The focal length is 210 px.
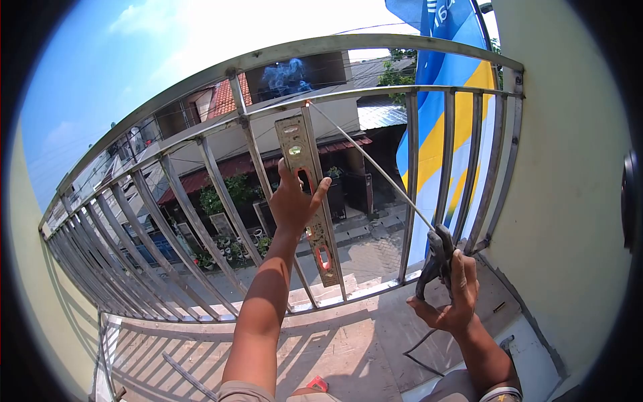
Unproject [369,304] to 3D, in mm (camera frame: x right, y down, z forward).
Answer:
(208, 466, 844)

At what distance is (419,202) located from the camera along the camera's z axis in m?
1.23

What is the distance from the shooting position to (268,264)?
1.207 ft

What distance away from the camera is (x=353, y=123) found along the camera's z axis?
19.837 feet

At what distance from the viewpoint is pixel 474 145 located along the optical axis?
49.1 cm

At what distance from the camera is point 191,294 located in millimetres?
627

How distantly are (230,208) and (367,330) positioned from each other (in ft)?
2.37

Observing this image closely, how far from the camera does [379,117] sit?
21.130 ft

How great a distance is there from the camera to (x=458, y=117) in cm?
76.1

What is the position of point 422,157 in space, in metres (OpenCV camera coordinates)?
(0.603, -0.272, 1.136)

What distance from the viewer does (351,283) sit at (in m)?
0.93

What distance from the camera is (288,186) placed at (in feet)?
1.39

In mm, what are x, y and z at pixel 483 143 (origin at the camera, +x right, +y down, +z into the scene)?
(797, -291, 769)
